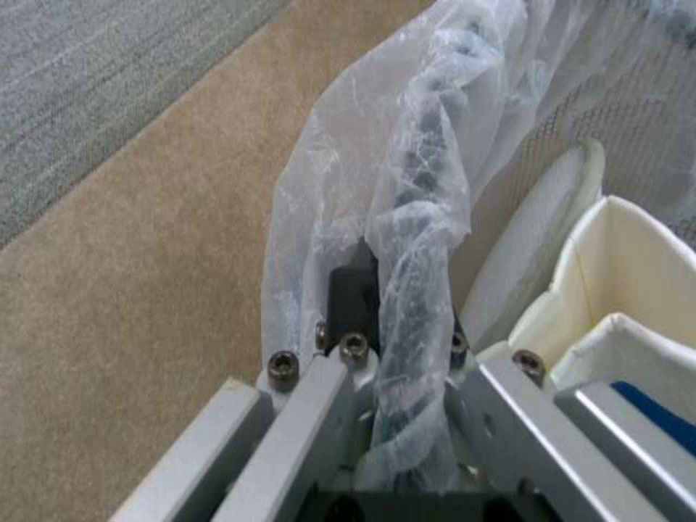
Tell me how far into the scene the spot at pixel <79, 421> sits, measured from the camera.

The depth is 32.2 cm.

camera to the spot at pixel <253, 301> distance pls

About 41.1 cm.

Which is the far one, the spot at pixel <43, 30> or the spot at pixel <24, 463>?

The spot at pixel <43, 30> is the farther one.

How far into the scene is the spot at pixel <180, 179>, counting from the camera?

46.1 cm.

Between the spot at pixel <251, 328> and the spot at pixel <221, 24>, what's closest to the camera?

The spot at pixel <251, 328> is closest.

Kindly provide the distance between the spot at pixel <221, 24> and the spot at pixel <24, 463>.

roughly 55.4 cm

